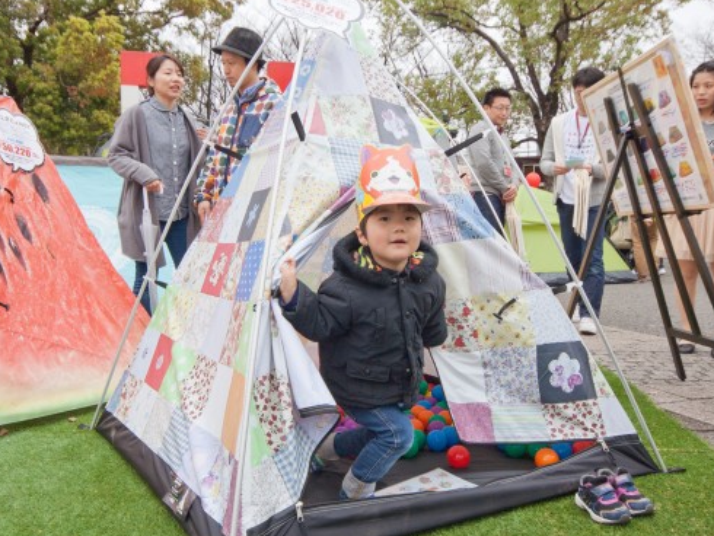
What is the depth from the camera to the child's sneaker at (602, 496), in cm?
209.2
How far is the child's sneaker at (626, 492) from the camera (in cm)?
212.1
